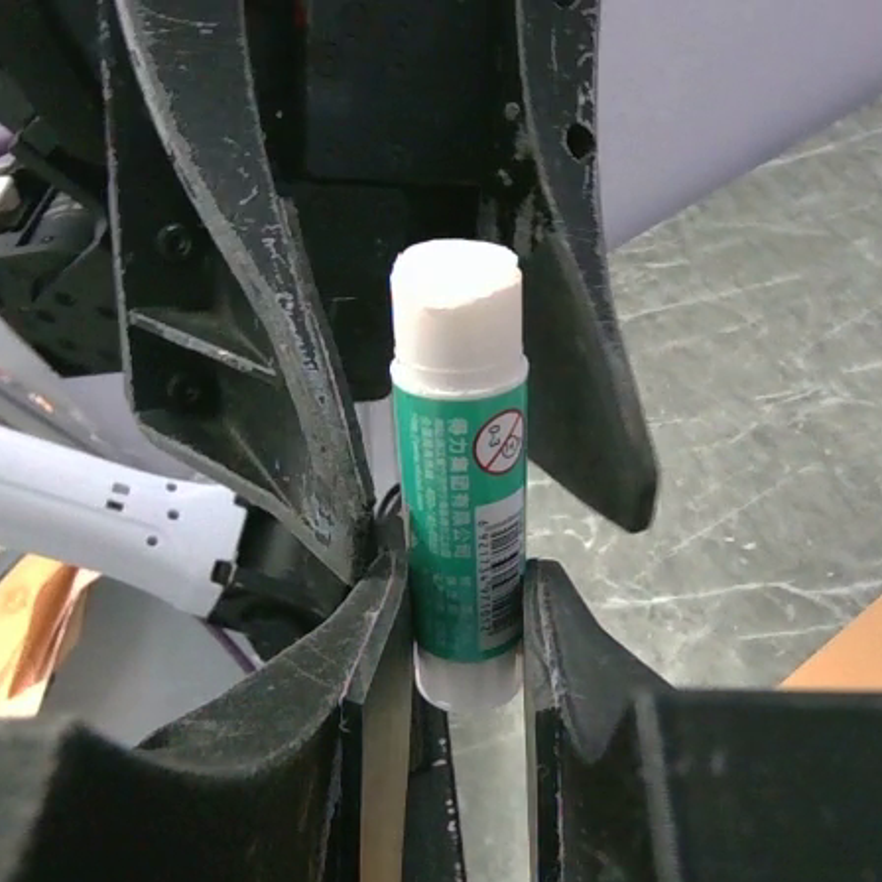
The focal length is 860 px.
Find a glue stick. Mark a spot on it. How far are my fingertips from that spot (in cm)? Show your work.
Where the fingertips would meet: pixel (478, 576), depth ≈ 14.9 cm
Glue stick: pixel (457, 355), depth ≈ 11.1 cm
Ahead = object depth − fingertip depth = 11.1 − 14.9 = -3.8 cm
Right of the fingertips ≈ -0.1 cm
Down from the fingertips ≈ -3.3 cm
Total distance = √(ahead² + right² + down²) = √((-3.8)² + (-0.1)² + (-3.3)²) = 5.0 cm
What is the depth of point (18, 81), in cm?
22.1
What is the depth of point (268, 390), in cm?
15.2
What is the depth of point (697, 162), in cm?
67.8
